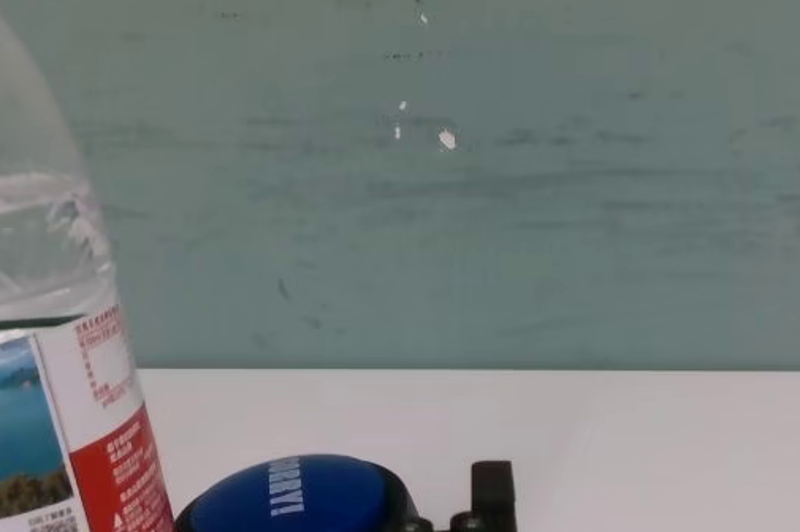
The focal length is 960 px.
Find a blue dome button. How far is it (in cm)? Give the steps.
Position in the image: (297, 510)
Opposite edges: (188, 526), (386, 498)
Size in the image = √((386 - 188)² + (526 - 498)²) = 200 px
Physical size ≈ 6.4 cm
Distance from the camera = focal length × physical size / size in the image = 960 × 6.4 / 200 = 30.7 cm
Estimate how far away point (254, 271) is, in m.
0.543
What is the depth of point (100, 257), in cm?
24.1
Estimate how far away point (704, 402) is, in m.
0.452
